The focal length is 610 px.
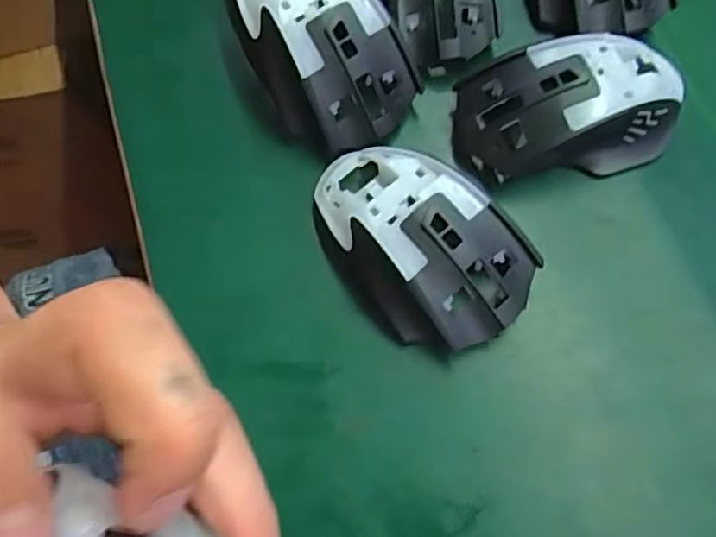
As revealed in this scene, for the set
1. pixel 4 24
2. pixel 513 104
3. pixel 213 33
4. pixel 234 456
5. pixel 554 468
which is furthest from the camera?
pixel 4 24

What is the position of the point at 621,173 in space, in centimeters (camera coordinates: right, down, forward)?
(13.2, -4.8, 30.6)

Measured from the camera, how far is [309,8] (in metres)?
0.295

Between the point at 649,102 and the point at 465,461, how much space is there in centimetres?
18.6

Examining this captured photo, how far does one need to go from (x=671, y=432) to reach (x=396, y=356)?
12.5cm

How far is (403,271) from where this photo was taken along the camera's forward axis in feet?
0.879

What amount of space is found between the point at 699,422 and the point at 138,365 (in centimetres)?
24.8

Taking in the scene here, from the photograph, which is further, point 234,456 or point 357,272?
point 357,272

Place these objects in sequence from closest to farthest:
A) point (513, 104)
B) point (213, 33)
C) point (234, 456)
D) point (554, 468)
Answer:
point (234, 456) → point (554, 468) → point (513, 104) → point (213, 33)

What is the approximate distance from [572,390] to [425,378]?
0.066 metres

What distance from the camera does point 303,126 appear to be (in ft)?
1.041

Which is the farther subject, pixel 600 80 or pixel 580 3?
pixel 580 3

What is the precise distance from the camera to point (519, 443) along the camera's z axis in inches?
10.58

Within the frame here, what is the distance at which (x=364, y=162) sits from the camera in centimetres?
30.7

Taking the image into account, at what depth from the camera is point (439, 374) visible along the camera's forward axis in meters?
0.283

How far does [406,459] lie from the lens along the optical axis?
0.270 metres

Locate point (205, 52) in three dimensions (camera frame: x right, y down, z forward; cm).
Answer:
(-9.1, -12.9, 36.5)

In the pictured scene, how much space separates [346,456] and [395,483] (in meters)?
0.024

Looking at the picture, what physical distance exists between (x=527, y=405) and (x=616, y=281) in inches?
2.94

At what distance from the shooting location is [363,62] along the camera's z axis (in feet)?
0.984

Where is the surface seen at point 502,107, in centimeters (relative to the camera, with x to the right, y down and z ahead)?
(7.1, -7.9, 30.0)

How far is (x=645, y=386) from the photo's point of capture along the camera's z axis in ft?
0.906

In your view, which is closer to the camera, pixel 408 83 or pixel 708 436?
pixel 708 436
